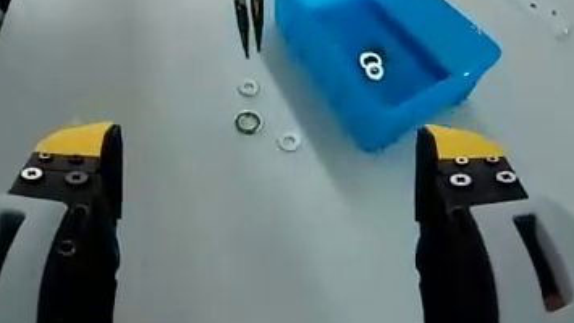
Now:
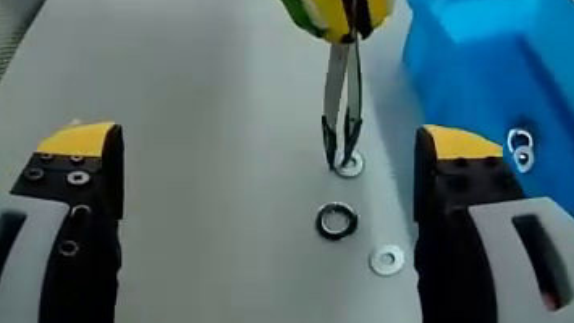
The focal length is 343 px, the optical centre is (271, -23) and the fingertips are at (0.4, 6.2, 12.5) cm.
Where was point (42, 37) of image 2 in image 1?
[6, 53]
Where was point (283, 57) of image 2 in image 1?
[186, 43]
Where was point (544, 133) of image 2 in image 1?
[391, 55]
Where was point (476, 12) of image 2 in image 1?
out of view
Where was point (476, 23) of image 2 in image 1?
out of view
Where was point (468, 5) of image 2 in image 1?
out of view
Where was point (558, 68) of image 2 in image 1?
[401, 15]
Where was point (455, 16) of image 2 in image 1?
out of view
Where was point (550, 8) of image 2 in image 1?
out of view
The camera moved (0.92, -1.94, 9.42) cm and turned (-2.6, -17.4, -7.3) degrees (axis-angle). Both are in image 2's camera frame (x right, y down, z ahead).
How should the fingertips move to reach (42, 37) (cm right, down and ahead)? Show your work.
Same point in image 1: (6, 53)
Lens distortion: too large to triangulate
Estimated depth ≈ 22.1 cm
Right of the camera ≈ -17.8 cm
Down from the camera ≈ 4.7 cm
Offset = (right, down, depth) - fingertips = (-17.8, 4.7, 22.1) - (0.4, 6.2, 12.5) = (-18.2, -1.5, 9.6) cm
If I closed now, would that point be between the fingertips? no
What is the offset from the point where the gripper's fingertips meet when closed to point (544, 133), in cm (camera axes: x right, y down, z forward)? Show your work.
Same point in image 1: (391, 55)
Lens distortion: too large to triangulate
Estimated depth ≈ 13.8 cm
Right of the camera ≈ 16.0 cm
Down from the camera ≈ 9.2 cm
Offset = (right, down, depth) - fingertips = (16.0, 9.2, 13.8) - (0.4, 6.2, 12.5) = (15.6, 3.0, 1.3) cm
If I closed now, would that point be between the fingertips? no
